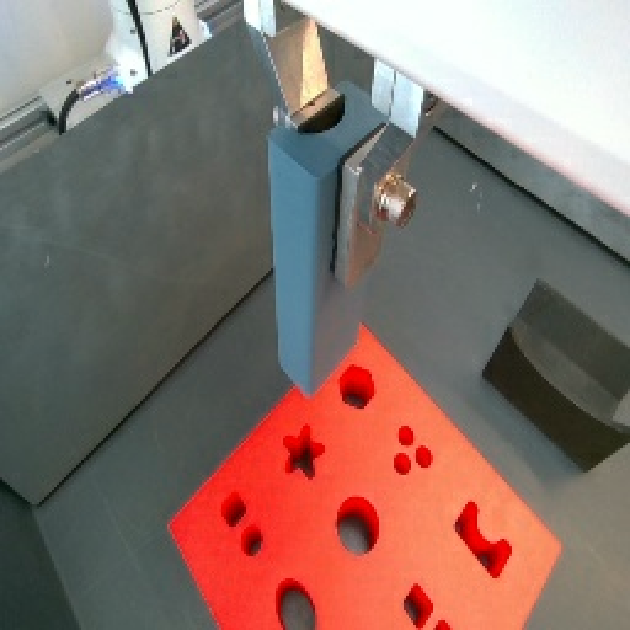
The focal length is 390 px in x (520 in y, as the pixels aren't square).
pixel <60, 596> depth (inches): 13
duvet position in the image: not visible
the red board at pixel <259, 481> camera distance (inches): 13
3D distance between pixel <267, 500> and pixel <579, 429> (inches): 12
